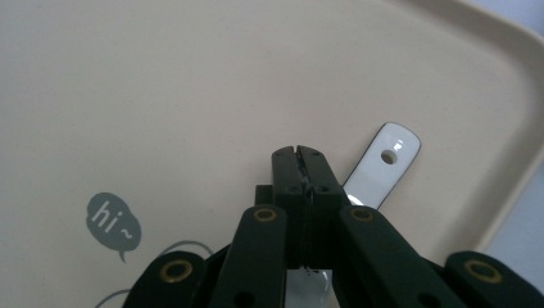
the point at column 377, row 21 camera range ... 0.144 metres
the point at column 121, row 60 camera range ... 0.153 metres
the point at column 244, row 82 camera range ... 0.139 metres
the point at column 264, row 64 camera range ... 0.142 metres
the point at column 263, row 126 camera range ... 0.130 metres
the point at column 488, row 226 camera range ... 0.100 metres
